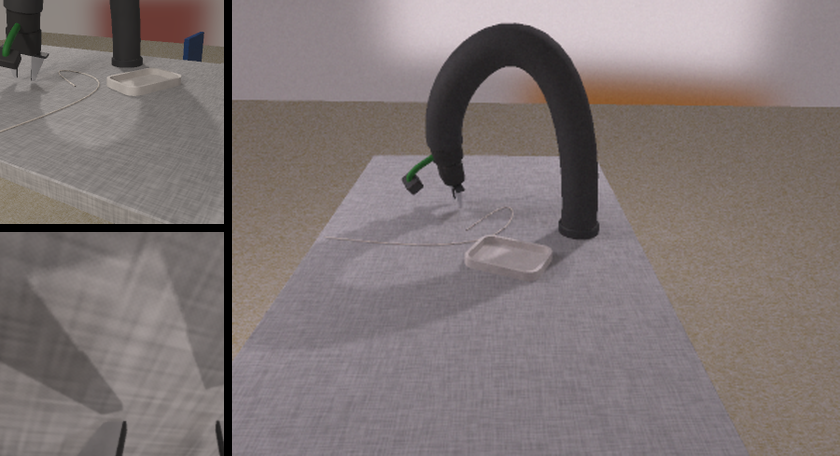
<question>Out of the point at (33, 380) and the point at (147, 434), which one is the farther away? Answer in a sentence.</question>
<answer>Measured from the camera, the farther of the point at (33, 380) and the point at (147, 434) is the point at (147, 434).</answer>
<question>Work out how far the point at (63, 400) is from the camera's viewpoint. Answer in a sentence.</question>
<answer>The z-distance from the camera to the point at (63, 400) is 110 mm.</answer>
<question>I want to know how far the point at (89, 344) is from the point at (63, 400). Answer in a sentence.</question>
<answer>distance from the point at (89, 344) to the point at (63, 400) is roughly 28 mm</answer>
